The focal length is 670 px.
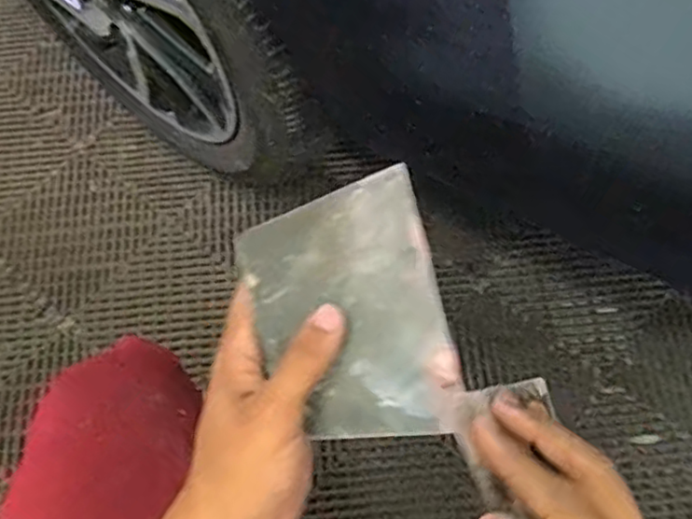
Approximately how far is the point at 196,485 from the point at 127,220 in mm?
717

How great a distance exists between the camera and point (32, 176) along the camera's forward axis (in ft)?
3.337

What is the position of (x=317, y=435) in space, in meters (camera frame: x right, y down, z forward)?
(-0.015, 0.093, 0.355)

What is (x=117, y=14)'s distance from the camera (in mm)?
775

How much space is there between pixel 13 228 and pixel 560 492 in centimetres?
91.4

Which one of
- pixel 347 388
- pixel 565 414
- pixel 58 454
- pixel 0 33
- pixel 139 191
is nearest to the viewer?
pixel 347 388

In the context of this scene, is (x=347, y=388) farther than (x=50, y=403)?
No

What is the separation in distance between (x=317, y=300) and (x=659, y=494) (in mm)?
661

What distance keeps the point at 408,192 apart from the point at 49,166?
81.8 cm

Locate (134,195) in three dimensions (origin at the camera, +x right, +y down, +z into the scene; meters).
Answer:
(-0.313, -0.095, 0.997)

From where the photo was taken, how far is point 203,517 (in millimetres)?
327

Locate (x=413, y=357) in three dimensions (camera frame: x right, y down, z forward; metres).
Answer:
(0.036, 0.052, 0.356)

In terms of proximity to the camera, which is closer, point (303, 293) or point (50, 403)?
point (303, 293)

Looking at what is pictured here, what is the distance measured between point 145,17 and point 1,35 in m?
0.528

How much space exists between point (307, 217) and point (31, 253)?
28.85 inches

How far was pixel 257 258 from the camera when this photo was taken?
373 millimetres

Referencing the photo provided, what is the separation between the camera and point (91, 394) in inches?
21.93

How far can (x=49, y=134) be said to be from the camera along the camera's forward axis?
1.046 m

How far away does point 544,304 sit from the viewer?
0.918m

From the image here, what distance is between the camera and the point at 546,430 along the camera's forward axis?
12.77 inches

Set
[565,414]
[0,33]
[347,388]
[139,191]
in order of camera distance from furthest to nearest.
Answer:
[0,33], [139,191], [565,414], [347,388]

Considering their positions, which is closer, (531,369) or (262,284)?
(262,284)

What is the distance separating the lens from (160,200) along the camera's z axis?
0.990 m
